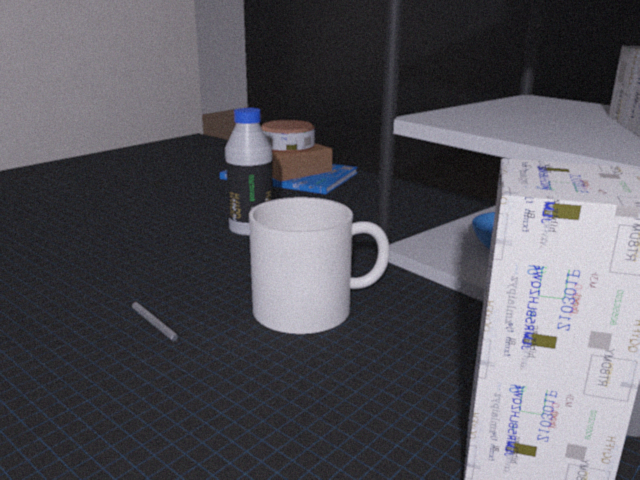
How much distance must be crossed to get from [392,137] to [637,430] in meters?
0.337

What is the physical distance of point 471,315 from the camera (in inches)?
21.16

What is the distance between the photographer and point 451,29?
987 millimetres

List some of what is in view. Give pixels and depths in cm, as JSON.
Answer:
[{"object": "mug", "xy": [306, 263], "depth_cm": 48.2}, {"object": "can", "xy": [289, 135], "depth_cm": 89.2}]

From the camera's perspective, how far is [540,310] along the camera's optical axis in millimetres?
279

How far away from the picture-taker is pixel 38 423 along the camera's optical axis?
0.397m

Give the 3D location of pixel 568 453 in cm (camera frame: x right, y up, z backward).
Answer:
(12.7, -10.9, -30.3)

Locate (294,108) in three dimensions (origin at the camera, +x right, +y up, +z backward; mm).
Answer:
(-55, 283, -1274)

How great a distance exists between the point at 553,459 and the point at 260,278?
274 millimetres

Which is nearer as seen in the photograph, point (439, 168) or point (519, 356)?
point (519, 356)

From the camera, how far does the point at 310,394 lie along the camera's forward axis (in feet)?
1.405

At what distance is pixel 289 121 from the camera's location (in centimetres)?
95.4

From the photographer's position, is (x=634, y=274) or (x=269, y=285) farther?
(x=269, y=285)

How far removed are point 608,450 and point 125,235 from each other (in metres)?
0.574

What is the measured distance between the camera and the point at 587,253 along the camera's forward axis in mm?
264

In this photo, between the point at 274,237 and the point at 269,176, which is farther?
the point at 269,176

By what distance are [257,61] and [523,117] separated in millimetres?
829

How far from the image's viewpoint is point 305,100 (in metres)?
1.246
